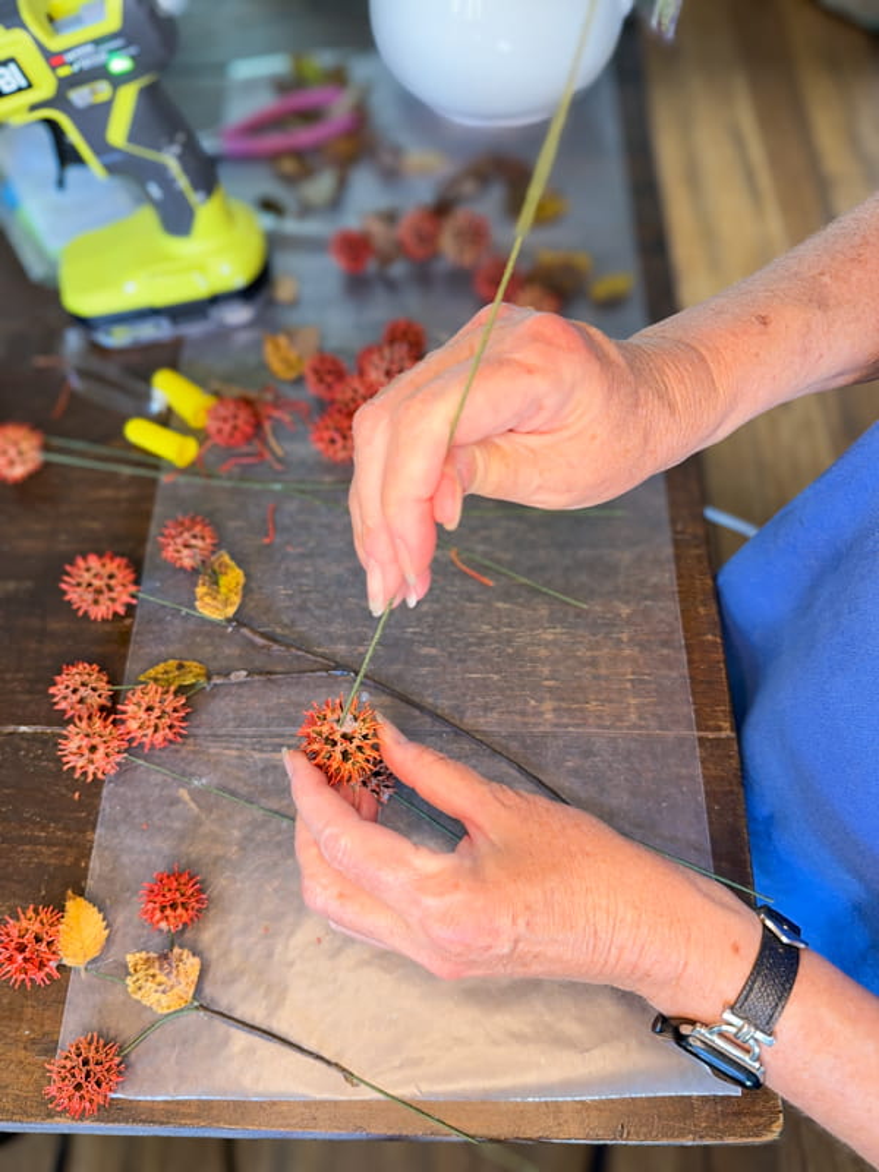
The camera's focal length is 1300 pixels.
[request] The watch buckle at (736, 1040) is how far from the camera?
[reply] 48.1 cm
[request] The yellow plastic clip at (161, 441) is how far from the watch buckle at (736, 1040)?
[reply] 36.1 cm
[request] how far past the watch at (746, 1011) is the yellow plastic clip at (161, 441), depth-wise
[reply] 13.1 cm
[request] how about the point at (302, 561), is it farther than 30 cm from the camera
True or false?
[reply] true
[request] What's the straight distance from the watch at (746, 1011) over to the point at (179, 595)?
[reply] 29.4 cm
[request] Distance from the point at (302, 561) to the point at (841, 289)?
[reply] 25.9 cm
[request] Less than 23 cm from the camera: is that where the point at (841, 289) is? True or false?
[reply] false
